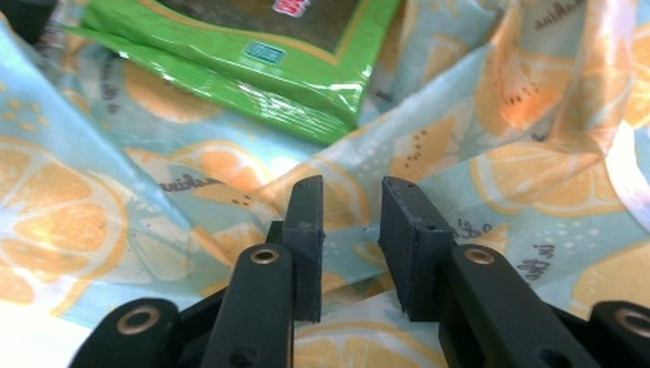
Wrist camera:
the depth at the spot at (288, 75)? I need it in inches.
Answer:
That's 4.3 in.
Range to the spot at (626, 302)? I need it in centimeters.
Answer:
About 6.1 cm from the camera.
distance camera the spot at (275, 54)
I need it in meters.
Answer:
0.113 m from the camera.
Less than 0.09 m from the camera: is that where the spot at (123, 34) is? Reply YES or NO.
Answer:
NO
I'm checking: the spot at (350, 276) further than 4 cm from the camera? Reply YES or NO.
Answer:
YES
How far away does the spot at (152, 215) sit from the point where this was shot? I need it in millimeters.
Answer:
That's 108 mm.
